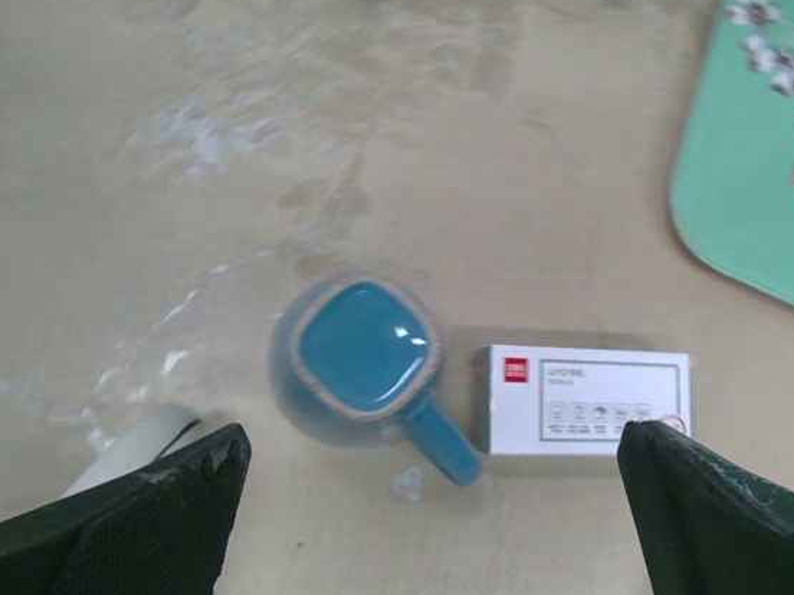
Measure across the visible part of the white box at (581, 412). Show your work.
Actual size ≈ 5.4 cm
Edge pixels: (581, 348), (581, 454)
Size in the image = 454 - 348 = 106 px
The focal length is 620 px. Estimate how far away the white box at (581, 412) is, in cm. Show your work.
Depth = focal length · actual size / size in the image = 620 · 5.4 / 106 = 31.6 cm
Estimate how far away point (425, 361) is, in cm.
23.0
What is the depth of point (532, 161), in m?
0.365
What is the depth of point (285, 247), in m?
0.324
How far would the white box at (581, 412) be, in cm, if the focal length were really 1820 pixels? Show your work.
Depth = focal length · actual size / size in the image = 1820 · 5.4 / 106 = 92.7 cm
